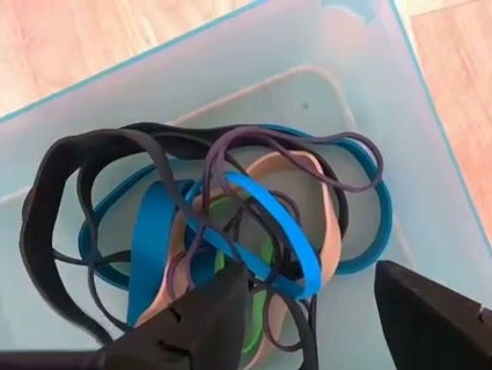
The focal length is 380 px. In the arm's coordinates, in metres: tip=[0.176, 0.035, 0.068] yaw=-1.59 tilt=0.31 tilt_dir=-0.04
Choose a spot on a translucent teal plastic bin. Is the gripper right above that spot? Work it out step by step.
Translucent teal plastic bin: pixel (301, 64)
Going straight down, the gripper lands at: (304, 257)
Error right in the picture ≈ 0.002 m
Error up in the picture ≈ 0.088 m
Picture right, in the arm's axes = (cos(yaw), sin(yaw)) = (cos(-1.59), sin(-1.59)) = (-0.019, -1.000)
Picture up, in the arm's axes = (-sin(yaw), cos(yaw)) = (1.000, -0.019)
Move = error right × picture right + error up × picture up = 0.002 × (-0.019, -1.000) + 0.088 × (1.000, -0.019) = (0.088, -0.004) m
New position = tip + move = (0.176, 0.035) + (0.088, -0.004) = (0.264, 0.031) m
Length of the move = √(0.088² + (-0.004)²) = 0.088 m
Lined up (within 0.02 m)? 0.088 ≥ 0.02, so no
